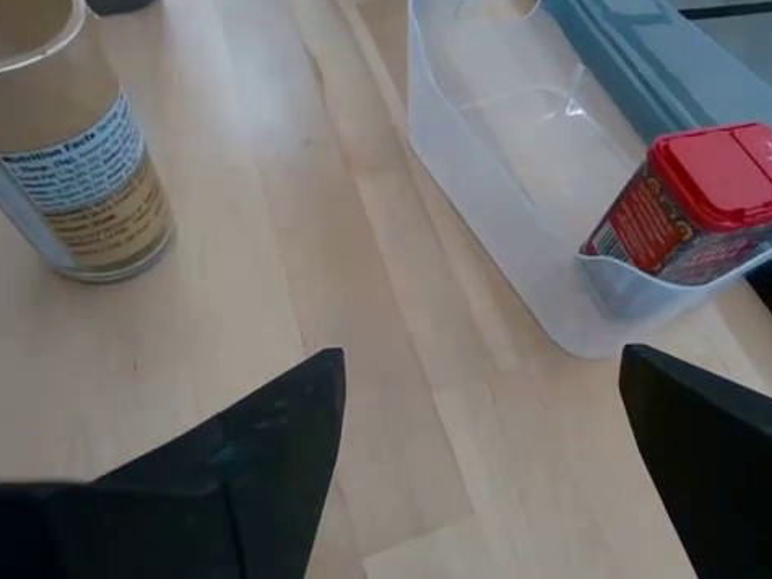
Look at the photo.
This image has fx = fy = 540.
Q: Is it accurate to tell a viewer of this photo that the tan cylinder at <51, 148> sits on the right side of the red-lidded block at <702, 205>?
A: no
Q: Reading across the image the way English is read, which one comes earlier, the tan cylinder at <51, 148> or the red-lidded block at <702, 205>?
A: the tan cylinder
